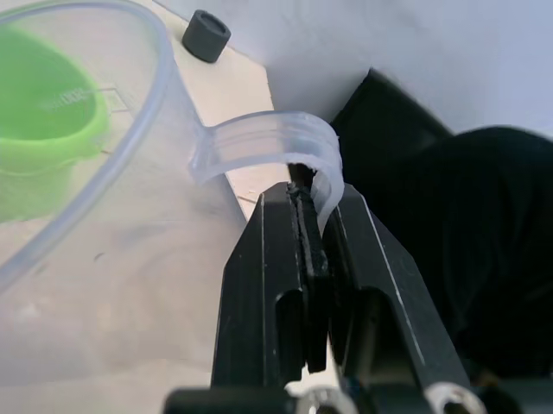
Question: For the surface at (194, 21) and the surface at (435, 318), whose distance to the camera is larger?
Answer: surface at (194, 21)

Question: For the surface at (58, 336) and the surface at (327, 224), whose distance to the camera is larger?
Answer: surface at (58, 336)

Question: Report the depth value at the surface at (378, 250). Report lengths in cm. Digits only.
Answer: 6.2

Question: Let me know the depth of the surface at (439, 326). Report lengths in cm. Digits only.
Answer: 6.0

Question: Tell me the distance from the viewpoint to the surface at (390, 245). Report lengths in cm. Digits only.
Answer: 6.3

